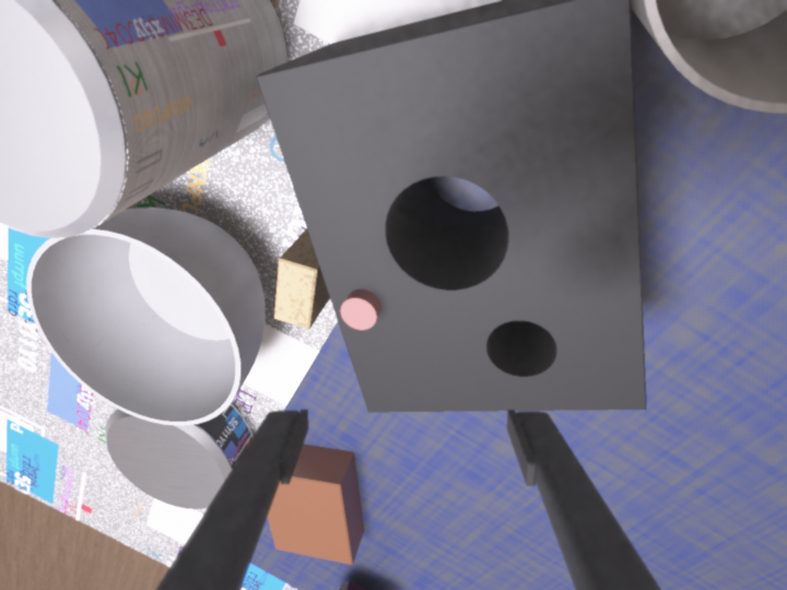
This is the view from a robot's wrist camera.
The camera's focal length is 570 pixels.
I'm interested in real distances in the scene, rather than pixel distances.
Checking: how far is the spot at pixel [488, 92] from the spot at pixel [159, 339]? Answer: 24.0 cm
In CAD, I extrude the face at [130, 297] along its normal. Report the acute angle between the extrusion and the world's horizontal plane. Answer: 31°
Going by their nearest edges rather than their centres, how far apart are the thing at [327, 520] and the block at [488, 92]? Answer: 10.4 cm
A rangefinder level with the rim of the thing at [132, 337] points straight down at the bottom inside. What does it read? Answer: 5.1 cm
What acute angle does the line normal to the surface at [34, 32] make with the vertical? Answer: 0°
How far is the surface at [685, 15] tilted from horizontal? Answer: 0°
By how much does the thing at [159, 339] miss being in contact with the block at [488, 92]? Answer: 5.7 cm
